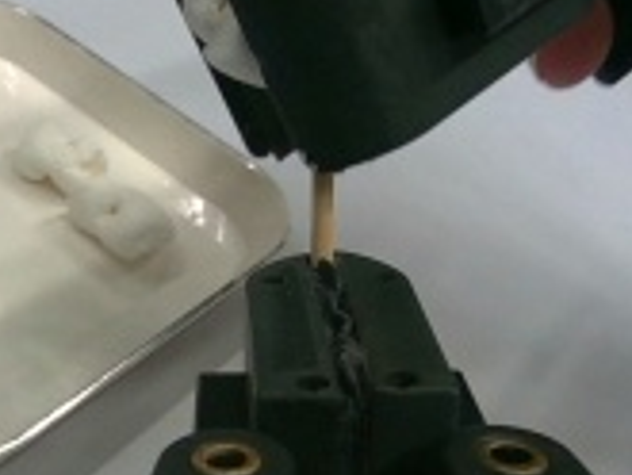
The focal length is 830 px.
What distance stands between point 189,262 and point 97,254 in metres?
0.027

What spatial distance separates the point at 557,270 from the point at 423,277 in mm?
61

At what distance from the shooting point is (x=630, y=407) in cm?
26.7

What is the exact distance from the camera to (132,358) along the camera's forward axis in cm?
19.3

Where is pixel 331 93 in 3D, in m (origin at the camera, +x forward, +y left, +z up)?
(0.087, -0.001, 0.015)

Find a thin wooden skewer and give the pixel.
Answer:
(319, 216)

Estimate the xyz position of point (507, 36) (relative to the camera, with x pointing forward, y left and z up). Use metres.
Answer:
(0.098, -0.021, 0.022)

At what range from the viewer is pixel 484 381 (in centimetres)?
25.3

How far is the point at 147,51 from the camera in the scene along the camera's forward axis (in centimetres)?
32.9

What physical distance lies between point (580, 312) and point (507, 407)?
6.5 centimetres

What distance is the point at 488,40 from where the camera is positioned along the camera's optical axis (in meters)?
0.095

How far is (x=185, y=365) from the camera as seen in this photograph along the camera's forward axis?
21.6 centimetres

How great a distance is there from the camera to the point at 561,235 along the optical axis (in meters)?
0.331

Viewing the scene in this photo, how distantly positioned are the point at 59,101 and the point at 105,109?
0.062ft

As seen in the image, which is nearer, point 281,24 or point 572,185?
point 281,24

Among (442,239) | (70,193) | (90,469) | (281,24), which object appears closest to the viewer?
(281,24)

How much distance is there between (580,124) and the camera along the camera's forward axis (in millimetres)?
413

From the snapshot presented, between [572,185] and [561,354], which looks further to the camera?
[572,185]
